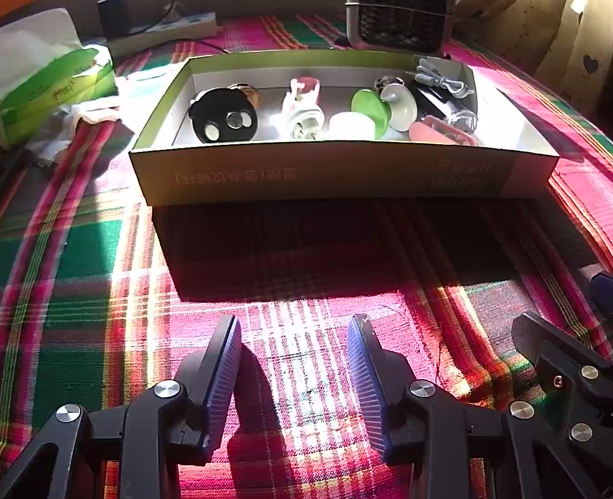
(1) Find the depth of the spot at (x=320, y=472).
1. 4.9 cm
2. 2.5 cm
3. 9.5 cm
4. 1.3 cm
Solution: 3
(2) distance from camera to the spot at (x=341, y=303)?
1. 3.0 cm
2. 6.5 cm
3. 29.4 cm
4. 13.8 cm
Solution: 4
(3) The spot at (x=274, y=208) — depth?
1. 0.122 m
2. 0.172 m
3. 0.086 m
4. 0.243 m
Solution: 2
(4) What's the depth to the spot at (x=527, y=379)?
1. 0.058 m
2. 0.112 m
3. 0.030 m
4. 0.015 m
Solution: 2
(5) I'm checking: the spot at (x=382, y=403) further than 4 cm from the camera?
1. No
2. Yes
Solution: 2
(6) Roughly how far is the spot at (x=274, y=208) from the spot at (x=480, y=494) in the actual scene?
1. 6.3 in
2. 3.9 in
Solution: 1
